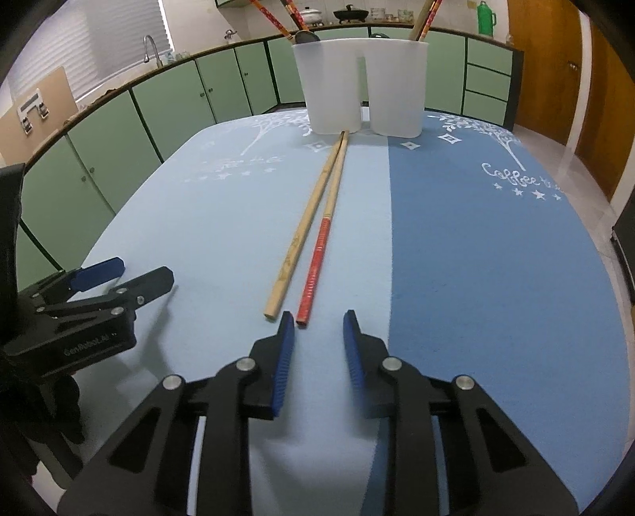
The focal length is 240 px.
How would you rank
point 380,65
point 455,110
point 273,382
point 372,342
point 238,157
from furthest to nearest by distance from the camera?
point 455,110 → point 238,157 → point 380,65 → point 372,342 → point 273,382

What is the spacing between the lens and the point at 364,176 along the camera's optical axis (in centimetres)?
20.7

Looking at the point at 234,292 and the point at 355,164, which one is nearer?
the point at 234,292

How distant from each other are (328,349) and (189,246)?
0.14 metres

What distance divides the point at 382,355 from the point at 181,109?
65.73 inches

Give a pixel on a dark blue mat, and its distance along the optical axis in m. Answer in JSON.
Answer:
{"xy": [495, 237], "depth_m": 0.145}

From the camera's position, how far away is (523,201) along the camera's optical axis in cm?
16.4

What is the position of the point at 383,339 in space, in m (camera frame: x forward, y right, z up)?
(0.118, 0.034, -0.041)

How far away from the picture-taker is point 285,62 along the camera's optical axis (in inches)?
64.42

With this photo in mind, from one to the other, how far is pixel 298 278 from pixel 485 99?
2.10 m

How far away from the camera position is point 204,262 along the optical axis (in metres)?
0.17

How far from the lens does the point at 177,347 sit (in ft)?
0.42

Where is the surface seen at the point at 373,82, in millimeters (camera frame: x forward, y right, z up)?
(210, 61, 193)

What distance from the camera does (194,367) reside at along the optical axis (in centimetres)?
12.0

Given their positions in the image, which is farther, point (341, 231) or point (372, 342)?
point (341, 231)

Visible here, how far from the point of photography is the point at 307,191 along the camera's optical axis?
0.20 meters

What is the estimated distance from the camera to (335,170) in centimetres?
21.1

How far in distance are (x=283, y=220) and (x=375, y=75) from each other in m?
0.19
